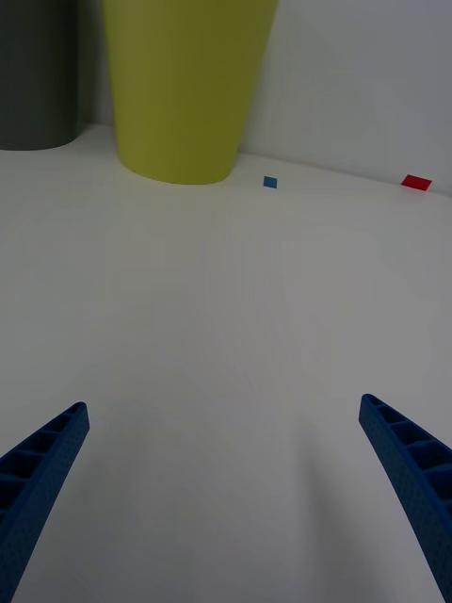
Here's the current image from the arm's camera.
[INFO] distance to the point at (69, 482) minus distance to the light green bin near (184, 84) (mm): -208
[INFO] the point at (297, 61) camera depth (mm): 513
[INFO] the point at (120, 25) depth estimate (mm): 361
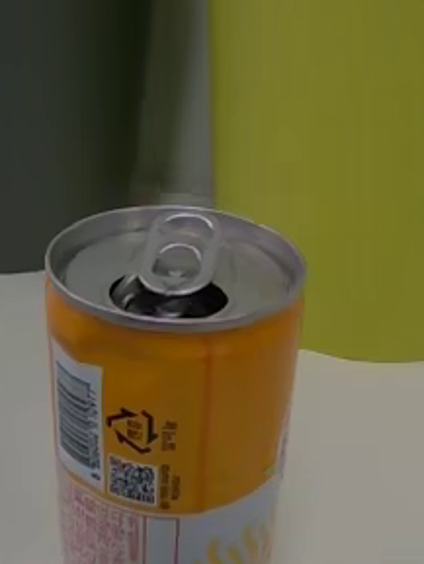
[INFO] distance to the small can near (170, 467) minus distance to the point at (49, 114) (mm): -250
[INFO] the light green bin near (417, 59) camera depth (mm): 295
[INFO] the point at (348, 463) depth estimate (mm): 301
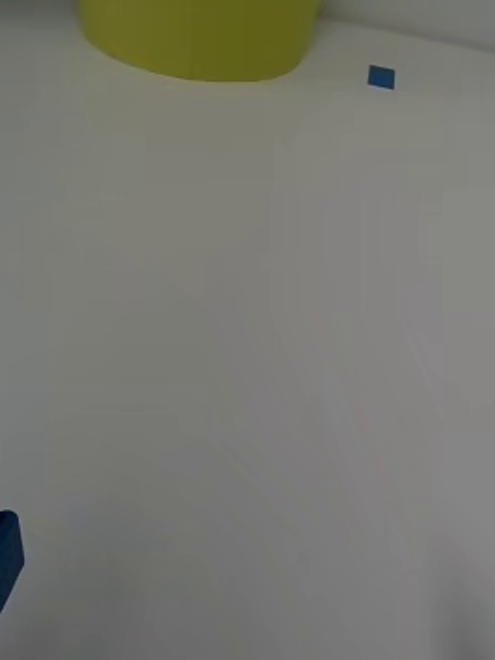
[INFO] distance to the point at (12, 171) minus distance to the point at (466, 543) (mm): 124
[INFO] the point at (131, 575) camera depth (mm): 203
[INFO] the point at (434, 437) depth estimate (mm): 256
